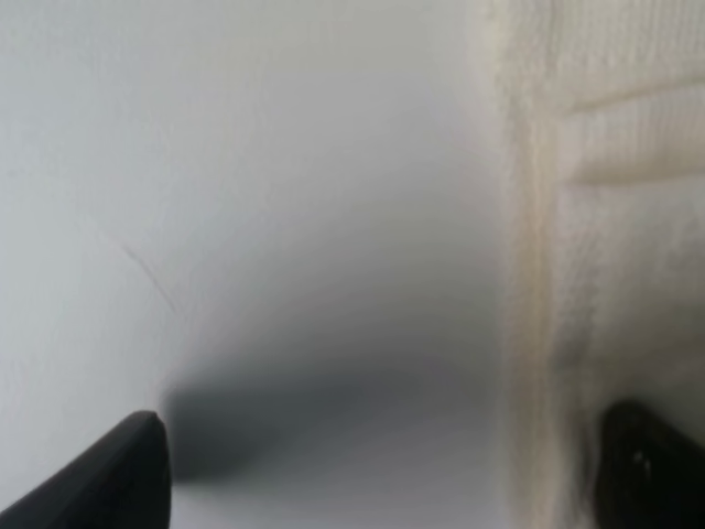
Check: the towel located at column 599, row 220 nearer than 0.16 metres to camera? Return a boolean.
True
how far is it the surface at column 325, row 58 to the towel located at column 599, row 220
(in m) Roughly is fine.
I'd say 0.05 metres.
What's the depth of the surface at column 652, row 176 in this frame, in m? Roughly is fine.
Around 0.10 metres.
